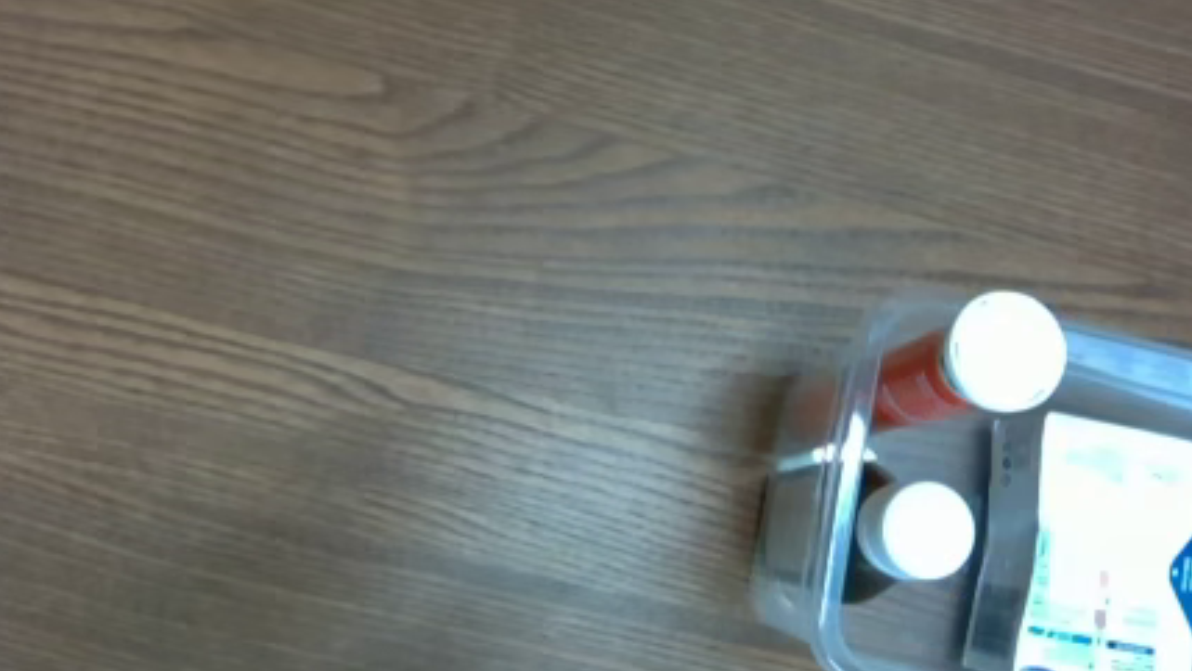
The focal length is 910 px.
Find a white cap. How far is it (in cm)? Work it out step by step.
Position in the image: (1004, 346)
Edge pixels: (1005, 293), (1005, 413)
Size in pixels = 413 − 293 = 120 px
Physical size ≈ 3.4 cm
Depth = focal length × physical size ÷ size in pixels = 910 × 3.4 ÷ 120 = 25.8 cm
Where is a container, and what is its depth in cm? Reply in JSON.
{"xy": [1185, 385], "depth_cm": 32.7}
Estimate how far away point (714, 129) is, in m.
0.40
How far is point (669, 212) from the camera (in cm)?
39.5
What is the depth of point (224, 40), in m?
0.38
